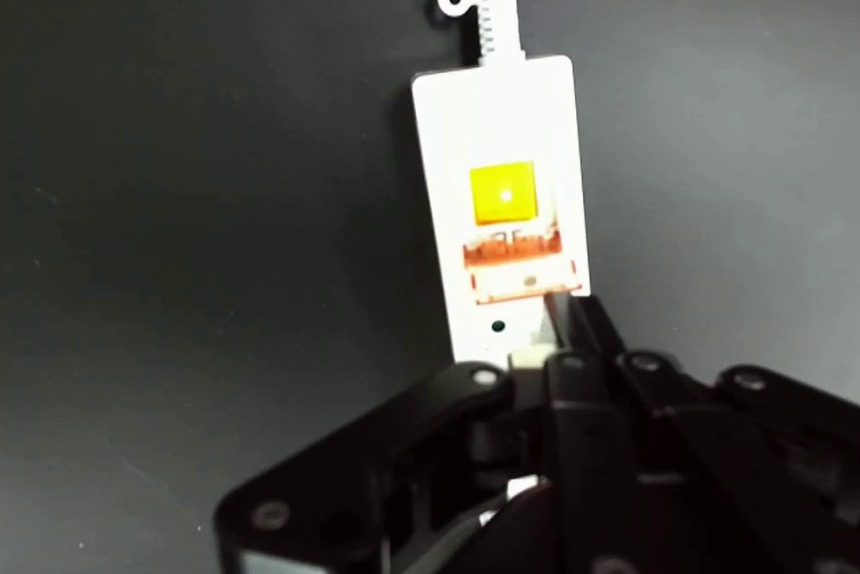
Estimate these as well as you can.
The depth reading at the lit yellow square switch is eight inches.
